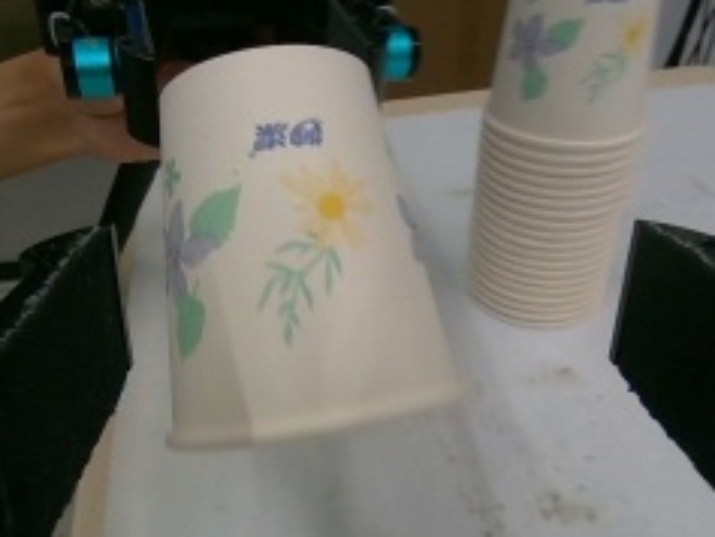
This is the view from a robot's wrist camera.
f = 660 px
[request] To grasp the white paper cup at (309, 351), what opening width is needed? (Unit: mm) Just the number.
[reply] 53
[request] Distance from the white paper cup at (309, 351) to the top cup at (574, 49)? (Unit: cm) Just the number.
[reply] 19.7
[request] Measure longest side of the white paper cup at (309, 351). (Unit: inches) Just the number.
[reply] 3.2
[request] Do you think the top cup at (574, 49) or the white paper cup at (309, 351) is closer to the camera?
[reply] white paper cup
